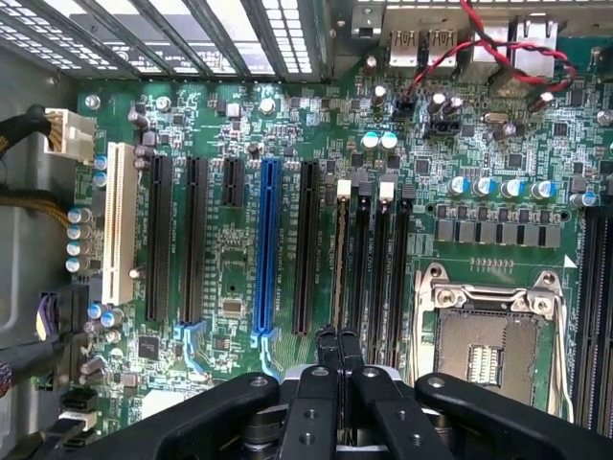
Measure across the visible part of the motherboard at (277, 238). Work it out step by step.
Real size: about 27.1 cm
Endpoints: (69, 245), (585, 228)
Size in the image = sqrt((585 - 69)^2 + (245 - 228)^2) = 516 px
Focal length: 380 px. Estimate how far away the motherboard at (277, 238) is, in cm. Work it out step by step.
Distance from the camera = focal length * real size / size in the image = 380 * 27.1 / 516 = 20.0 cm
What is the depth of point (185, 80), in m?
0.206
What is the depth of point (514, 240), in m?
0.185
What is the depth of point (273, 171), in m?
0.192
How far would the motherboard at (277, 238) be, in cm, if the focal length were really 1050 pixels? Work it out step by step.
Distance from the camera = focal length * real size / size in the image = 1050 * 27.1 / 516 = 55.1 cm
